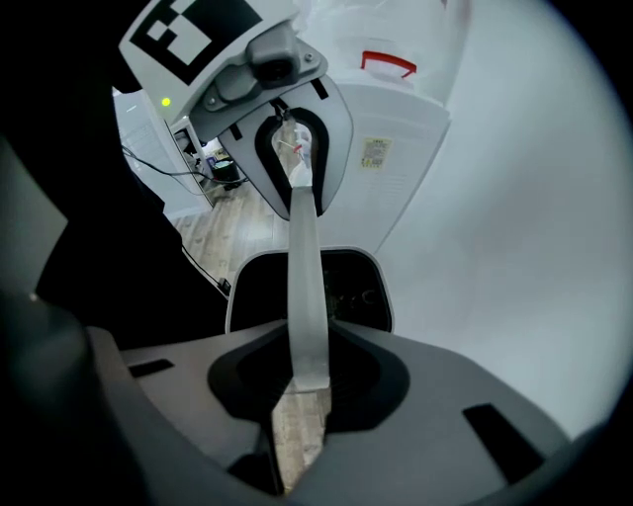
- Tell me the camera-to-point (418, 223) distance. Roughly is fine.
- 41 cm
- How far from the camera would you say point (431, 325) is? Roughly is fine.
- 36 cm
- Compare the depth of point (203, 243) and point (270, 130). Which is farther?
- Point (203, 243)
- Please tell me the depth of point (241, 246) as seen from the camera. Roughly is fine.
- 104 cm
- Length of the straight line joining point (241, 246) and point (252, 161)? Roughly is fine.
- 107 cm
